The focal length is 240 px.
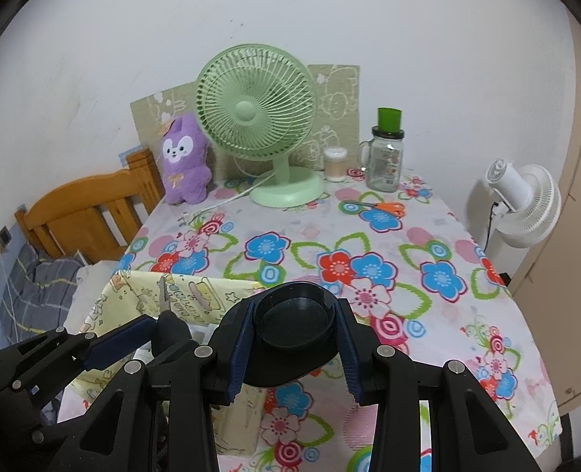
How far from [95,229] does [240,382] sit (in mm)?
920

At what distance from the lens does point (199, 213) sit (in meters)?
0.51

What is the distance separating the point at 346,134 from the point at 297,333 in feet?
1.88

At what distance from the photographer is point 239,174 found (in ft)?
2.07

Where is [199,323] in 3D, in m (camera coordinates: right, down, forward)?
(-0.109, 0.103, 0.259)

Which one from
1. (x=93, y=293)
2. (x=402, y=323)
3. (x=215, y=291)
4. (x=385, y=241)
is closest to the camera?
(x=215, y=291)

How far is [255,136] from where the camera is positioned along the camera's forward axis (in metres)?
0.37

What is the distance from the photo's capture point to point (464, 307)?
0.26 meters

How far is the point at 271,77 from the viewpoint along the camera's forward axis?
0.30 metres

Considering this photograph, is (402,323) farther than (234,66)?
No

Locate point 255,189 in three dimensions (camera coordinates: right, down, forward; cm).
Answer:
(-7.9, -10.5, 53.1)

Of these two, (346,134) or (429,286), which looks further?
(346,134)

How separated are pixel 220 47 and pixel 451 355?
0.71 meters

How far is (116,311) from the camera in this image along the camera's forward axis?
22.6cm

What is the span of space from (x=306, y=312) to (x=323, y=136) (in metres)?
0.55

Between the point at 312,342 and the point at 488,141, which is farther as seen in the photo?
the point at 488,141

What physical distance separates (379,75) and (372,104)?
0.270ft

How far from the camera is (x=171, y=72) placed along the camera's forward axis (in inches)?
17.36

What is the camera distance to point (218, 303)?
0.23 metres

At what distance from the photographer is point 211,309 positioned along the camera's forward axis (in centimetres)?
24.1

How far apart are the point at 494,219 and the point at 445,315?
1.758ft

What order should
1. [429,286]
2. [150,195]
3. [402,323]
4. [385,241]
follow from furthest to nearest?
[150,195]
[385,241]
[429,286]
[402,323]

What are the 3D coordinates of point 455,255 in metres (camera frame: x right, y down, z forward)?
(0.282, 0.031, 0.340)
